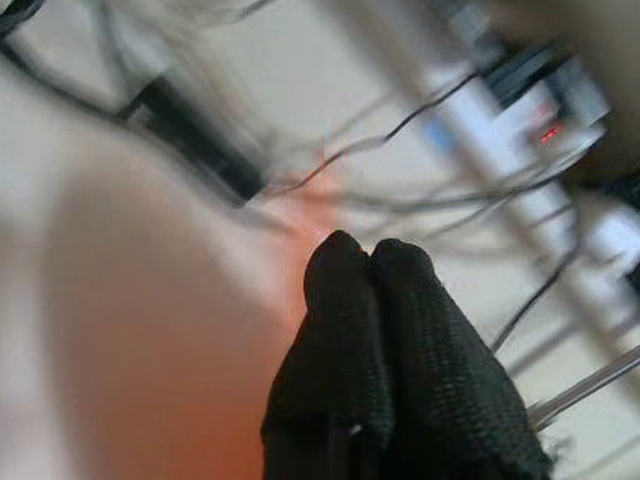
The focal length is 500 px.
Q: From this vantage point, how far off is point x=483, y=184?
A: Close to 508 millimeters.
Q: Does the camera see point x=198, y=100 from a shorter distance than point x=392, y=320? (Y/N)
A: N
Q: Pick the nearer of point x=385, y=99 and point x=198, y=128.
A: Pretty sure it's point x=198, y=128.
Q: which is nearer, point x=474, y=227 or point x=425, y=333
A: Point x=425, y=333 is closer.
